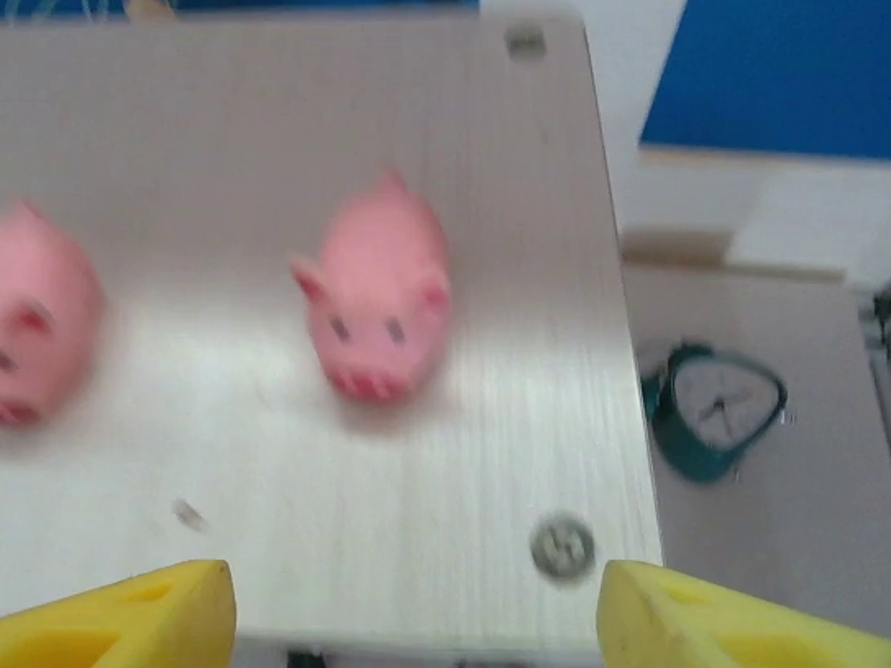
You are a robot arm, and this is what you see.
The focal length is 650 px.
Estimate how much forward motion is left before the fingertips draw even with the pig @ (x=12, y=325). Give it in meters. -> The pig @ (x=12, y=325) is 0.052 meters ahead.
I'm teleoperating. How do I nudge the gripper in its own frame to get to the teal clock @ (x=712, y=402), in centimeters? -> You'd move 21.4 centimeters to the right, 16.1 centimeters down and 33.2 centimeters forward.
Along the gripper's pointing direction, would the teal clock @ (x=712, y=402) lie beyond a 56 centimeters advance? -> no
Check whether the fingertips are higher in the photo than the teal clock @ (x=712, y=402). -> No.
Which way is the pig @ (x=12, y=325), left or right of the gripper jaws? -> Going by the photo, left.
